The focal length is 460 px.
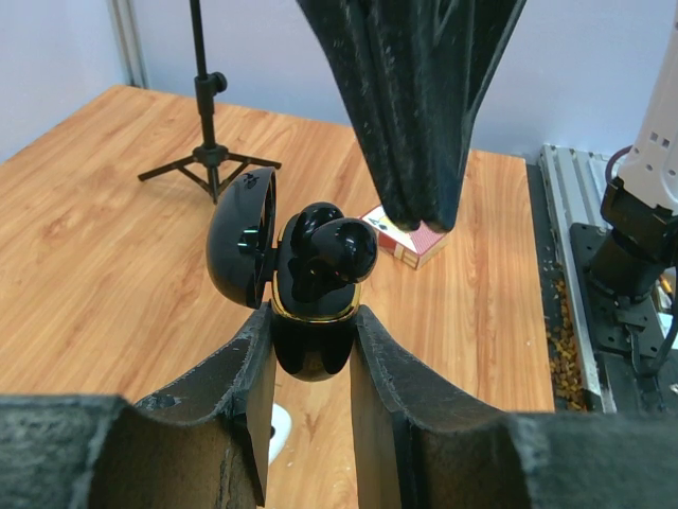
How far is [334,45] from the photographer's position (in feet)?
0.280

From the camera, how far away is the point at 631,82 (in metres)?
0.672

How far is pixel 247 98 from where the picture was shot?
81.4cm

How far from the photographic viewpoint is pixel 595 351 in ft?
1.519

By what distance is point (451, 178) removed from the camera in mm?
94

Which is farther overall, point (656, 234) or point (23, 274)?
point (23, 274)

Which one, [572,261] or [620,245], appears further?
[572,261]

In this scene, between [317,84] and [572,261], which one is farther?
[317,84]

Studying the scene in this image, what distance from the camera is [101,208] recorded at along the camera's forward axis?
550mm

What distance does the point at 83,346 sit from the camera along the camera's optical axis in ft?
1.341

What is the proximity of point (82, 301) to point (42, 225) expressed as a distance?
14.2 cm

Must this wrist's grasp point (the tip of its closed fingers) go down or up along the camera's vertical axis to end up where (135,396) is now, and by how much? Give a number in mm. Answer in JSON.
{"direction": "down", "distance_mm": 101}

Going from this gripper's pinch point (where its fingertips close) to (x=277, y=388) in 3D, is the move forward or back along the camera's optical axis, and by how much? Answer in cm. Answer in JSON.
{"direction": "forward", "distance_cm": 24.9}

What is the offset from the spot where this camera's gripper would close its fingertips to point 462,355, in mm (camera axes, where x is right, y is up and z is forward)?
(126, -78, 295)

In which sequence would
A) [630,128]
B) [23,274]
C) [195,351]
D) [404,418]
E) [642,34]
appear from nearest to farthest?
[404,418], [195,351], [23,274], [642,34], [630,128]

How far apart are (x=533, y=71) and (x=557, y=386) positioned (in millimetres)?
472

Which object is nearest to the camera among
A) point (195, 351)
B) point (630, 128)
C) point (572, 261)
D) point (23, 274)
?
point (195, 351)

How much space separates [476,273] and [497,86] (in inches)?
13.64

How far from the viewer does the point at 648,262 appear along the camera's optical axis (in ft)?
1.537

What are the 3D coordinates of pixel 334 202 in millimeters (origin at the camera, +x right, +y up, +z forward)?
(-7, 69, 601)

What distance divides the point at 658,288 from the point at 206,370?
0.576 meters

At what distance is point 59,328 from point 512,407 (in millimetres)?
423

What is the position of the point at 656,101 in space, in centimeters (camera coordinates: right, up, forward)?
(24.8, 12.0, 36.7)

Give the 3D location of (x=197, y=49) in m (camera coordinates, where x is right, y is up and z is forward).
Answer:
(-0.143, 0.206, 0.454)

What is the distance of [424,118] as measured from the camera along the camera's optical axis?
0.279 feet

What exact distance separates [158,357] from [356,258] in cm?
36.4

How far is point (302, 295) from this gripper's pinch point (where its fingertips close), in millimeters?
43
